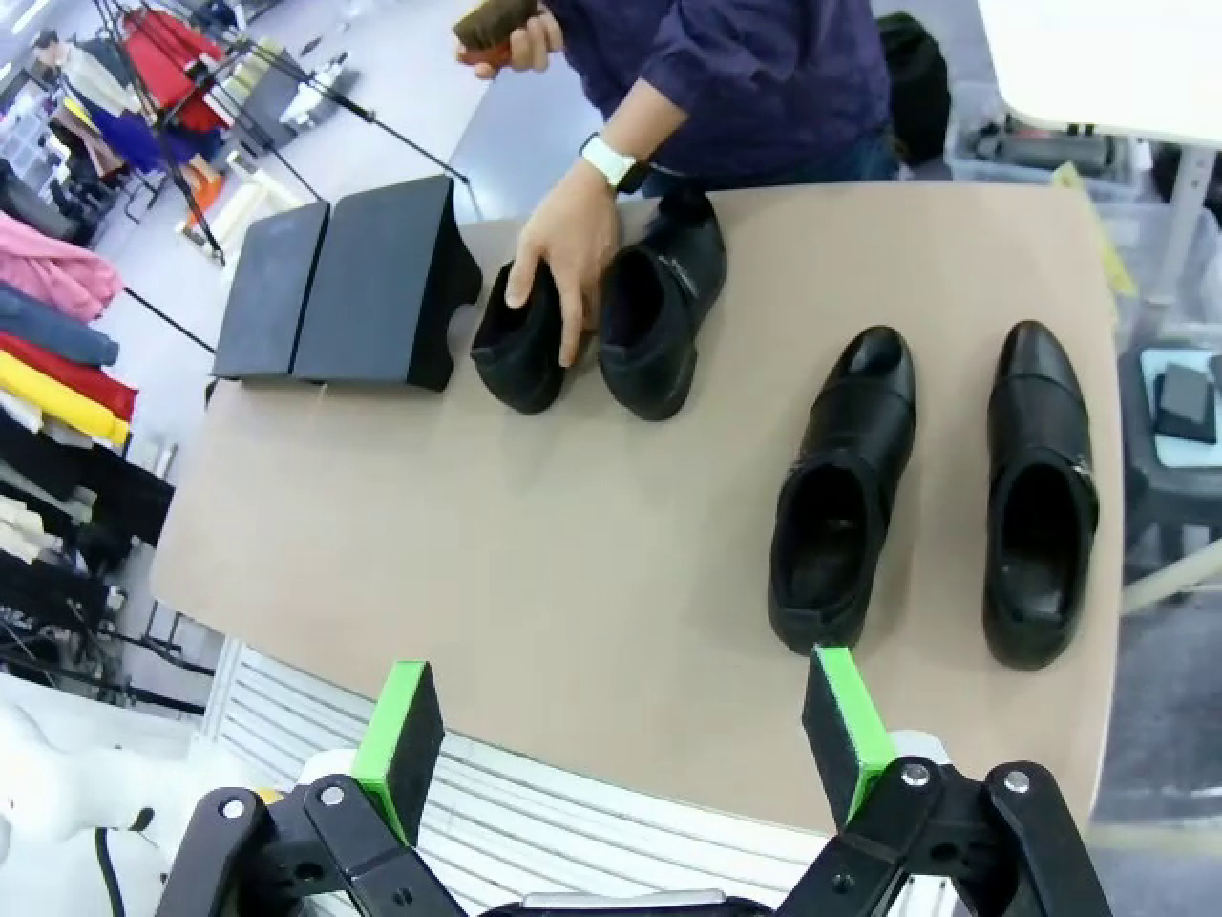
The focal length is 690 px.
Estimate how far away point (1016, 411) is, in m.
0.43
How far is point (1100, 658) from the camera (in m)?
0.40
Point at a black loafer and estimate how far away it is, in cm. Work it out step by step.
Pixel: (663, 281)
Endpoints: (604, 283), (706, 316)
Size in the image = √((706 - 604)² + (316 - 283)²) = 107 px
Physical size ≈ 9.8 cm
Depth = focal length × physical size / size in the image = 690 × 9.8 / 107 = 63.2 cm
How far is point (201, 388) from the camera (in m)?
2.88
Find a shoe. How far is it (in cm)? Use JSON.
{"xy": [837, 491], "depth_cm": 47.9}
